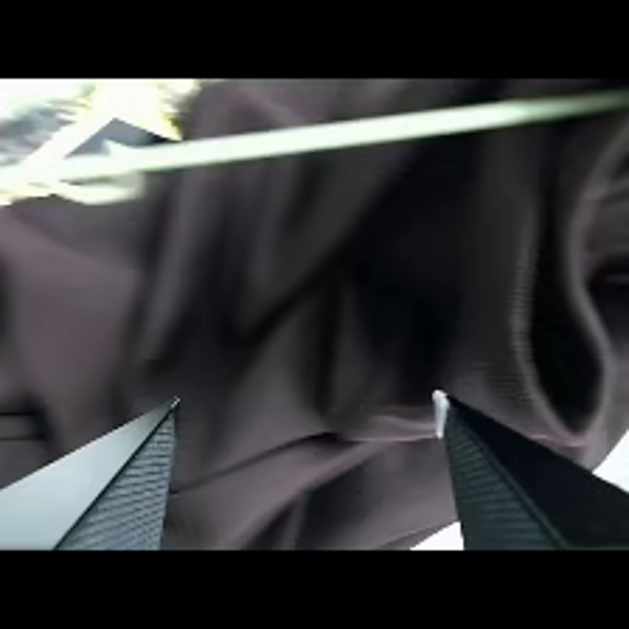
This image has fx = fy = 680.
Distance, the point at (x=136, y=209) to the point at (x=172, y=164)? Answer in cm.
2.7 cm
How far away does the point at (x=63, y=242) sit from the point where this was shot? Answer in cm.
28.6 cm
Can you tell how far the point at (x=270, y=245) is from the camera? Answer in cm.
33.1 cm
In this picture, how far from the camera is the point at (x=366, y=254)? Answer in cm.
33.4 cm
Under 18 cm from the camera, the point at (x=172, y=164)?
no
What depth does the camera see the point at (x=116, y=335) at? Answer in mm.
293 mm
